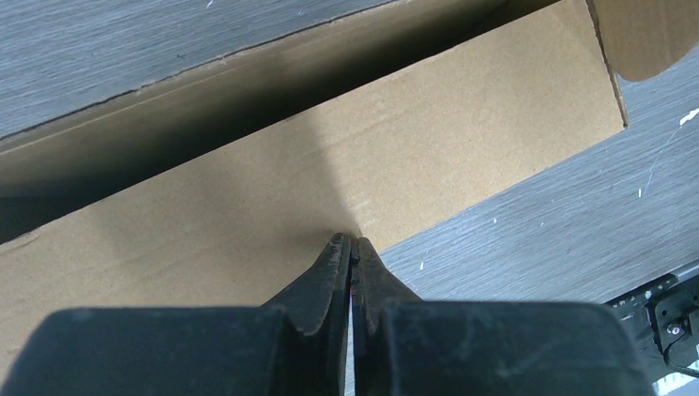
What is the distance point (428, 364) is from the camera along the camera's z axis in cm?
3.1

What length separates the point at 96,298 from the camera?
0.136 m

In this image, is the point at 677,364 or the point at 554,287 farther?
the point at 677,364

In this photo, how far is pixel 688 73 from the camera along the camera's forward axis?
1.257 feet

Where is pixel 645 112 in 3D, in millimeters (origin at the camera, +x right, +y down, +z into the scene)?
(284, -82, 380)

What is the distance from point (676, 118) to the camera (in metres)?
0.388

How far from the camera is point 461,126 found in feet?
0.501

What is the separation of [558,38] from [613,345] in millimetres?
157

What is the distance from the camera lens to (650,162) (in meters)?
0.391

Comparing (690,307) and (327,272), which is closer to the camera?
(327,272)

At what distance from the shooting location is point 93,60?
0.283 m

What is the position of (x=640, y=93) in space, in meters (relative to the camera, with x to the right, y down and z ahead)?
(0.276, -0.099, 0.376)

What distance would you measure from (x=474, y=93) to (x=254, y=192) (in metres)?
0.089

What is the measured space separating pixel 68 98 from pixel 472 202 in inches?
11.23

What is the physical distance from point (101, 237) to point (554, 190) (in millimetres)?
364

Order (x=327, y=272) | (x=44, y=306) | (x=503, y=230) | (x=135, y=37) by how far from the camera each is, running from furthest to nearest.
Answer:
(x=503, y=230) > (x=135, y=37) > (x=44, y=306) > (x=327, y=272)

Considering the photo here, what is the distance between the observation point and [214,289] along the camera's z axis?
0.144 meters

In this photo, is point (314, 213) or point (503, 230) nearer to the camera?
point (314, 213)

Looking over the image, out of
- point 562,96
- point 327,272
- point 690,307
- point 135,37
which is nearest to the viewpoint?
point 327,272

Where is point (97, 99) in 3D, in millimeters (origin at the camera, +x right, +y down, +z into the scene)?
(-179, -70, 288)

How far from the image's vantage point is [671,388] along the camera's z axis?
1.445ft

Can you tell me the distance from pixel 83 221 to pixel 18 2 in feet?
0.778

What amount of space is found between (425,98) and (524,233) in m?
0.273
